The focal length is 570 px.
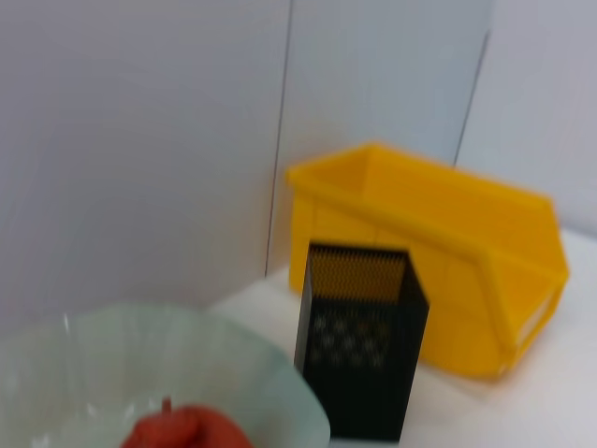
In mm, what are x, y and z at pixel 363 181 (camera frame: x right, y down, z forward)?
(66, -43, 582)

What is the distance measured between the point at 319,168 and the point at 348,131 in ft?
0.297

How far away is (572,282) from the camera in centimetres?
62.4

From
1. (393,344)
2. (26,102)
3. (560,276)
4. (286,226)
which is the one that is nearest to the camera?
(26,102)

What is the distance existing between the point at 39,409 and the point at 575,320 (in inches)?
18.66

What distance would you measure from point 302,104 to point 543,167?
41.6cm

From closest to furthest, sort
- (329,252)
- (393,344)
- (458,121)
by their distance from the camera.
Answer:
(393,344)
(329,252)
(458,121)

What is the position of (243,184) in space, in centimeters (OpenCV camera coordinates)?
(-4.7, -3.4, 48.5)

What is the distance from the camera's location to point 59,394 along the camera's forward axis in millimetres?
369

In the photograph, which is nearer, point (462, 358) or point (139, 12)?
point (139, 12)

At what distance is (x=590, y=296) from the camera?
60.3 centimetres

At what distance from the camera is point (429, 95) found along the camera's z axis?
69.3 cm

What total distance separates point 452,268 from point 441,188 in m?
0.144

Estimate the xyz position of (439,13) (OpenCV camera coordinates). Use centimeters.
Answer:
(15.6, -23.3, 63.9)

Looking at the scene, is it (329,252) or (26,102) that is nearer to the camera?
(26,102)

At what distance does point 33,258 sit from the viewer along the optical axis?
35.6 cm

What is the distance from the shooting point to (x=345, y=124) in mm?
573

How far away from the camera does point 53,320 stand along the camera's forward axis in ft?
1.235

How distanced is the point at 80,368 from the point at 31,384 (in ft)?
0.102

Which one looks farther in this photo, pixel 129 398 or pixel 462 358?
pixel 462 358

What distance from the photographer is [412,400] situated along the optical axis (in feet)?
1.419

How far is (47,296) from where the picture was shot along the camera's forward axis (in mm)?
374

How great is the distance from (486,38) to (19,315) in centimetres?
65.4
